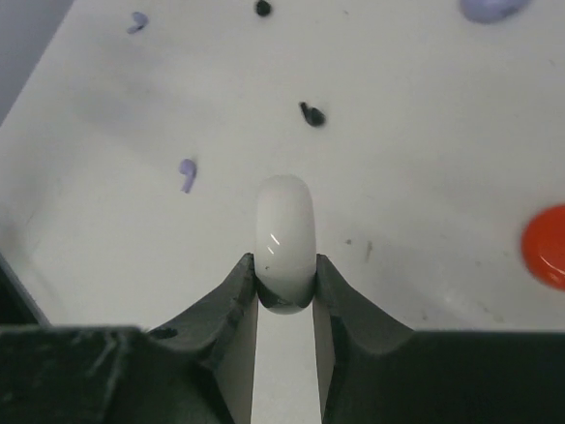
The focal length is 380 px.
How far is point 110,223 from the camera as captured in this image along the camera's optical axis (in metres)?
0.404

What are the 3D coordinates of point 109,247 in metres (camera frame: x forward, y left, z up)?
(0.394, 0.180, -0.037)

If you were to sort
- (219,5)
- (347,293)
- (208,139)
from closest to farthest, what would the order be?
(347,293) < (208,139) < (219,5)

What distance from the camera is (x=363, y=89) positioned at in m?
0.304

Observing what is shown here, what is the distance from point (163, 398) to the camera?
0.043m

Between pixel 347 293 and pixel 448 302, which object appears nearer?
pixel 347 293

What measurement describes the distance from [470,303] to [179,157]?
11.46 inches

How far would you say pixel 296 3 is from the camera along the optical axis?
1.203 ft

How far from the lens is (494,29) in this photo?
0.266m

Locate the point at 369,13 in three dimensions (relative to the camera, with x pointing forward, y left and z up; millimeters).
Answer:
(323, -75, 171)

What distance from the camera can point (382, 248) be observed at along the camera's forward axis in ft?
0.855

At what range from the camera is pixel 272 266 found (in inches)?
4.49

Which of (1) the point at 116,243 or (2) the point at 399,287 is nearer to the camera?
(2) the point at 399,287

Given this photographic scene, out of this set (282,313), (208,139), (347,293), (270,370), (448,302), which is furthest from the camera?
(208,139)

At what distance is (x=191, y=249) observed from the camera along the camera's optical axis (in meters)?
0.341

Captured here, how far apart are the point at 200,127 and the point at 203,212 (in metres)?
0.092

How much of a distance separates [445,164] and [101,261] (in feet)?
1.124

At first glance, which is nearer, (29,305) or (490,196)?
(490,196)

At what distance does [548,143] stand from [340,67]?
16.8cm

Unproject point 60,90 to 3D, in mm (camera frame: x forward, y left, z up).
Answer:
(536, 313, 171)

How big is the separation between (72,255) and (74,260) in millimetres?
10

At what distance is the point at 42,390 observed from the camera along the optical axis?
31mm

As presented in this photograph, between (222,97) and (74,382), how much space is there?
0.372m
